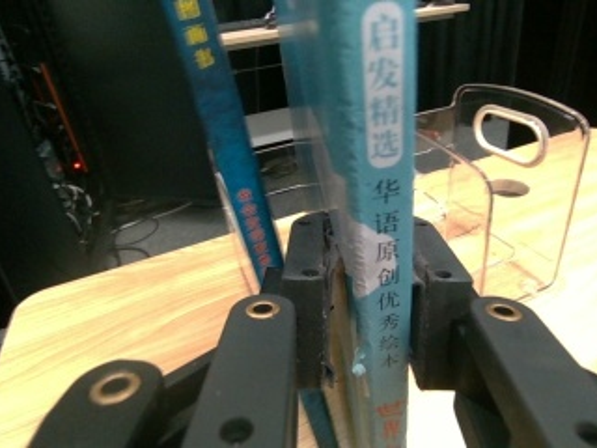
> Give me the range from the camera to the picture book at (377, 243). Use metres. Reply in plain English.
It's 0.07 metres away.
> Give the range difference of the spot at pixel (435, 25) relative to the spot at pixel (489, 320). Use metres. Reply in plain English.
2.05 metres behind.
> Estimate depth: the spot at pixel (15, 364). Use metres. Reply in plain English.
Roughly 0.34 metres.
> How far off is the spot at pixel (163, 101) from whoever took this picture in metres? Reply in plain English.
About 1.53 metres.
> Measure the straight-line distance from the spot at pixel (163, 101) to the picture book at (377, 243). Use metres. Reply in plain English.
About 1.62 metres.
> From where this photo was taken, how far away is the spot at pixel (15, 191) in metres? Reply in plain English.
Maybe 1.23 metres.
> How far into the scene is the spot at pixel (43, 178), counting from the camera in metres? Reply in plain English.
I'd say 1.26 metres.
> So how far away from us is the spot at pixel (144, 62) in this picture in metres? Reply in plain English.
Roughly 1.47 metres.
